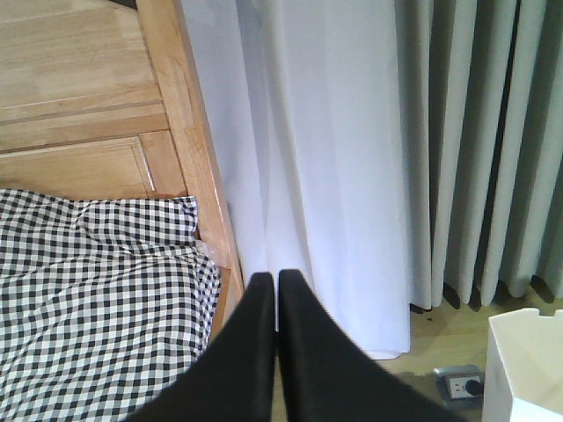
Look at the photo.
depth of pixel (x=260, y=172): 100.9 centimeters
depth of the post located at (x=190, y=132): 84.2 centimeters
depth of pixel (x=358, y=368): 7.2 centimeters
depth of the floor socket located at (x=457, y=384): 109.8 centimeters
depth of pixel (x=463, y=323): 128.9 centimeters
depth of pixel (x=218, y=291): 89.2 centimeters
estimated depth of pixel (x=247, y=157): 99.8 centimeters
